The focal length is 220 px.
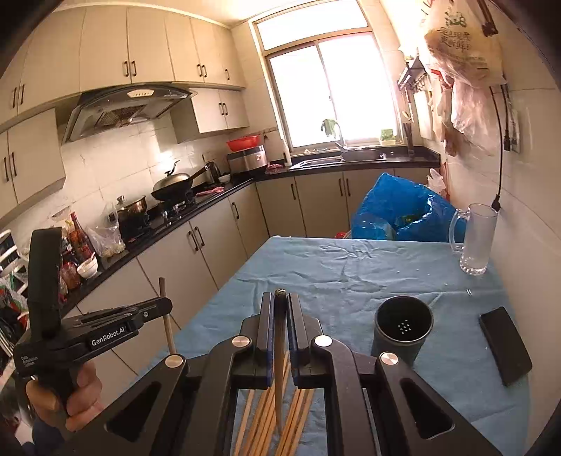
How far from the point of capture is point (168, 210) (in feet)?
4.01

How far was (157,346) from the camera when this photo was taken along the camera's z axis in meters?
0.94

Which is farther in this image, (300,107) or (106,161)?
(300,107)

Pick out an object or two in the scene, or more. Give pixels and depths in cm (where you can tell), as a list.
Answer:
- glass mug (474, 239)
- blue plastic bag (396, 207): 75.0 cm
- black phone (504, 351)
- cup (403, 332): 25.4 cm

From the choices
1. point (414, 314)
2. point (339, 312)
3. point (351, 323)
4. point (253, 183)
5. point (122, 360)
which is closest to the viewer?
point (414, 314)

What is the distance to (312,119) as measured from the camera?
1.88 meters

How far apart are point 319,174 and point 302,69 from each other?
1230 mm

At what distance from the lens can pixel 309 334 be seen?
0.284ft

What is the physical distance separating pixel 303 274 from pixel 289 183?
1218 mm

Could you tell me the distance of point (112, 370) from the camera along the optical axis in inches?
26.58

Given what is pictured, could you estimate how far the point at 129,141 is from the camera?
120.1cm

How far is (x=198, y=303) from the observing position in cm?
123.7

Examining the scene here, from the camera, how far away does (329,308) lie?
0.41m

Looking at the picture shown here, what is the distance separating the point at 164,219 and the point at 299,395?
3.954 ft

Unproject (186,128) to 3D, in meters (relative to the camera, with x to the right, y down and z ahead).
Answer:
(-0.752, -0.953, 1.507)

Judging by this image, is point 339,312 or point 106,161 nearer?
point 339,312

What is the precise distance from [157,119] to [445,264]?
203.7 centimetres

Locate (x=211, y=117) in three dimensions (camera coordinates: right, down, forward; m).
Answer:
(-0.559, -1.079, 1.565)
